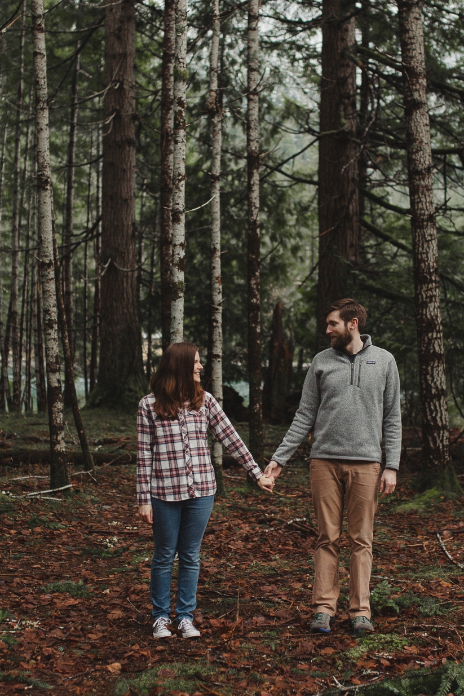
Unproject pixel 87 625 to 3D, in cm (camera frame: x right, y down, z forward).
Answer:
(-101, 194, 568)

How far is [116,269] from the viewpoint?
53.7ft

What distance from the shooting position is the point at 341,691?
4354mm

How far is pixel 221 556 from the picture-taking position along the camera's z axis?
7.77 metres

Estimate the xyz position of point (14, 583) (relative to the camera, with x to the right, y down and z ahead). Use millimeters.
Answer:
(-1764, 1909, 6607)

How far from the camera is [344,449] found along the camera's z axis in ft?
17.9

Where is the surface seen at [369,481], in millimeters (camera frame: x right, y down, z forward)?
(937, 909, 5460)

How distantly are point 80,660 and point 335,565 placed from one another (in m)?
1.79

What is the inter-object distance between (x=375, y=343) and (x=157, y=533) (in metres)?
7.33

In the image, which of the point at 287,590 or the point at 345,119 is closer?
the point at 287,590

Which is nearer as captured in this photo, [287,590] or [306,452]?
[287,590]

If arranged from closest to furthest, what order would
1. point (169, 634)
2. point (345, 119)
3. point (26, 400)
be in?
1. point (169, 634)
2. point (345, 119)
3. point (26, 400)

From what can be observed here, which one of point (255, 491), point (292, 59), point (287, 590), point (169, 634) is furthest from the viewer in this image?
point (292, 59)

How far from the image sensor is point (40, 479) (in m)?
10.9

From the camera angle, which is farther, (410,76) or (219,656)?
(410,76)

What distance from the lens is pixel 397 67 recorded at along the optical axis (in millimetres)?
10398

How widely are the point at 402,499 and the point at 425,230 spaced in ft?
11.7

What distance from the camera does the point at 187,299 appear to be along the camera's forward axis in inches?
823

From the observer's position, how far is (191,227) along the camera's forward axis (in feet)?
71.9

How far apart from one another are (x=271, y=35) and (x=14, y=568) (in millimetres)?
12838

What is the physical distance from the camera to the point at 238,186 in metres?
21.1

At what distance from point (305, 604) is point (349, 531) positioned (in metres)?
0.90

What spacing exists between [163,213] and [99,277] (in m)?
1.82
